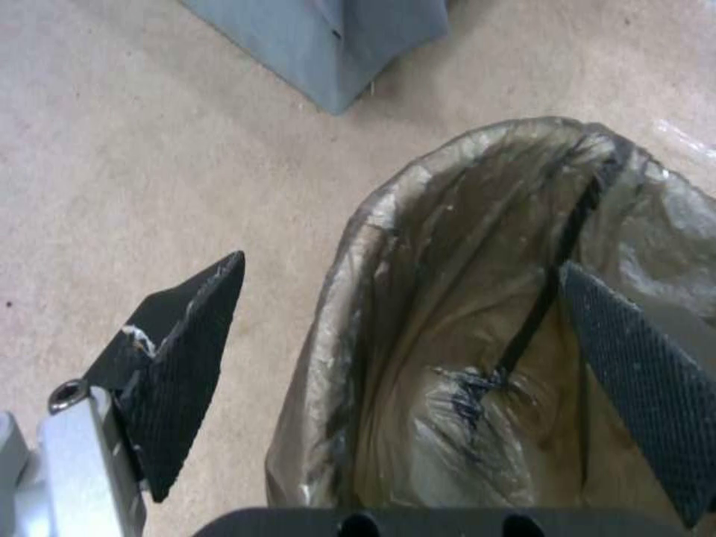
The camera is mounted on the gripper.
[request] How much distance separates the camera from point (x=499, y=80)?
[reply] 0.638 m.
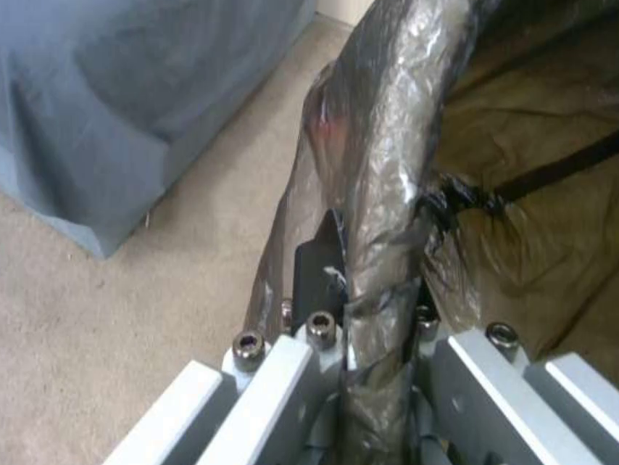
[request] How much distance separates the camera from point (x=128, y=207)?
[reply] 0.441 m.
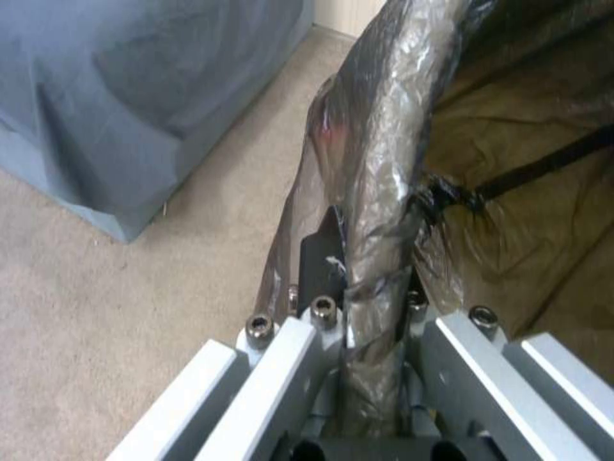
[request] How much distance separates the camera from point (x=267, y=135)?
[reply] 0.735 m.
